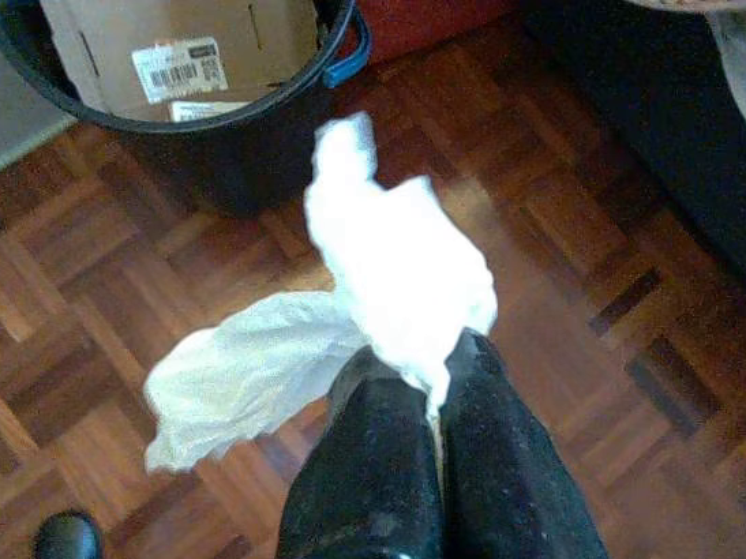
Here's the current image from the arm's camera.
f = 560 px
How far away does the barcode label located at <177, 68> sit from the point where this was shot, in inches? 22.7 in
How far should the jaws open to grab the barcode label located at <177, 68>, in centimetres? 5.2 cm
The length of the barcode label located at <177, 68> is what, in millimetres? 82 mm
